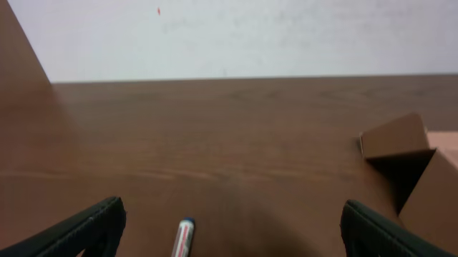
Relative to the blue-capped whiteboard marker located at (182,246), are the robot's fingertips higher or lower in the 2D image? higher
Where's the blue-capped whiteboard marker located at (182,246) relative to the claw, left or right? left
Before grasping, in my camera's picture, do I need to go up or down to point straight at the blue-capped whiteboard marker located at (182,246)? down
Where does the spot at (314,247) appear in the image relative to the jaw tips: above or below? below
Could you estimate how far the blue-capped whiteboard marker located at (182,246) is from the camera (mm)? 231 mm
